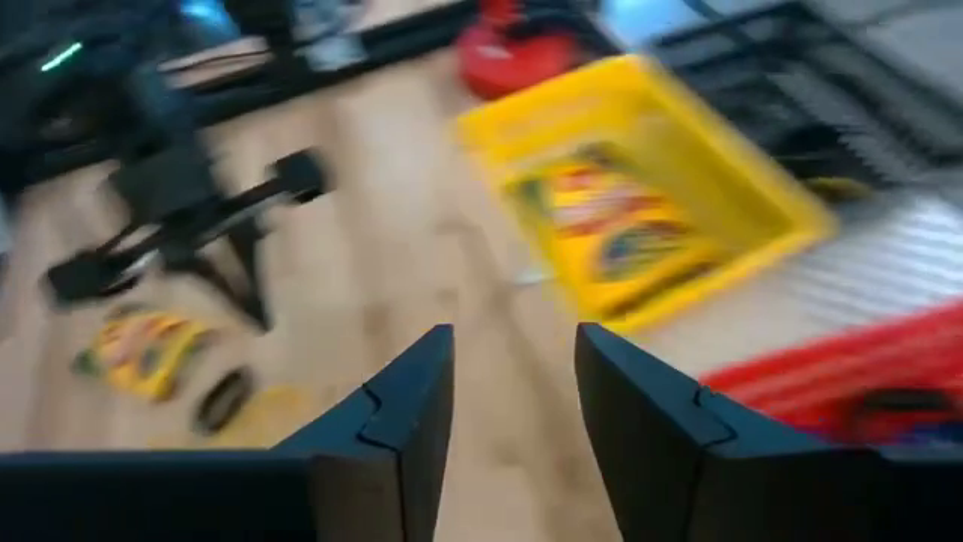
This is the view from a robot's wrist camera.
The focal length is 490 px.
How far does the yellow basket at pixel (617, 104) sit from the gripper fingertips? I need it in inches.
approx. 9.2 inches

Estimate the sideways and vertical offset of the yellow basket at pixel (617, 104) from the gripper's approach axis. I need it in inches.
right: 2.8 inches / up: 1.8 inches

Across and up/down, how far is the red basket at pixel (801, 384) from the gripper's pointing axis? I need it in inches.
right: 5.0 inches / down: 2.5 inches

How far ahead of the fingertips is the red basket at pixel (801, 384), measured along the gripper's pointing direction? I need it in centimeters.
approx. 8.5 centimeters

